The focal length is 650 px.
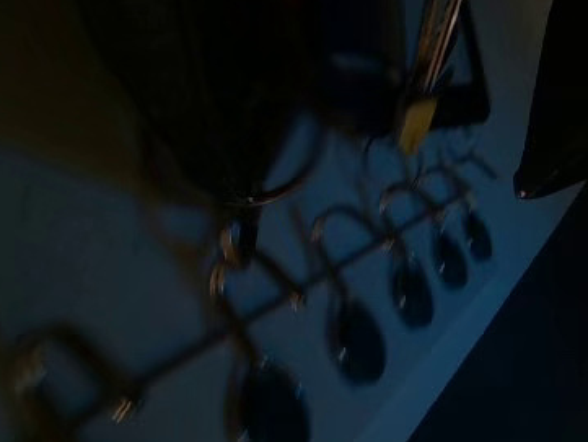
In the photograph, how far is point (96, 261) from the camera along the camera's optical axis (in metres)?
0.103

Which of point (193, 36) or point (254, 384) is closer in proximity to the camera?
point (193, 36)

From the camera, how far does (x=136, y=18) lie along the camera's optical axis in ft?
0.241

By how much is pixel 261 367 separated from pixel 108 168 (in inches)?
1.84

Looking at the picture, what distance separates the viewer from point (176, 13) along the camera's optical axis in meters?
0.072

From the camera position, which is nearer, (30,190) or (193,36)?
(193,36)

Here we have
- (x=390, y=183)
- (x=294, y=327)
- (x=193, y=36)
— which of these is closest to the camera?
(x=193, y=36)

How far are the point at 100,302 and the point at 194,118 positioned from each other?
35 millimetres

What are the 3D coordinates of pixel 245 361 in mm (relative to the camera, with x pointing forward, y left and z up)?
(121, 9, -27)

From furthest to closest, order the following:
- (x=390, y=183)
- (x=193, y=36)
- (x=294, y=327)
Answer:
(x=390, y=183) → (x=294, y=327) → (x=193, y=36)

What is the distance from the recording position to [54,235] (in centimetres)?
9.9

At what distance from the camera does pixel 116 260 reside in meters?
0.106

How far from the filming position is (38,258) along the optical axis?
0.096 meters

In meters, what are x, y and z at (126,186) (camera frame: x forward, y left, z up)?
(0.112, 0.028, 0.006)

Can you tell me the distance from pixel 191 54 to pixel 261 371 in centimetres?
6.8

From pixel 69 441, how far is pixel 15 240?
0.030 meters

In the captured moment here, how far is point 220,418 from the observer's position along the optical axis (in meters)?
0.112

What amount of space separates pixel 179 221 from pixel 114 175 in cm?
1.4

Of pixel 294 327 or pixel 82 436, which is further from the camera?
pixel 294 327

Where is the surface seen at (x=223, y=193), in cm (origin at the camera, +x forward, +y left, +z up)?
(9.8, 1.0, 0.4)

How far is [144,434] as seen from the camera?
9.8 centimetres

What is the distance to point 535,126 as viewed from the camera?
0.339 ft
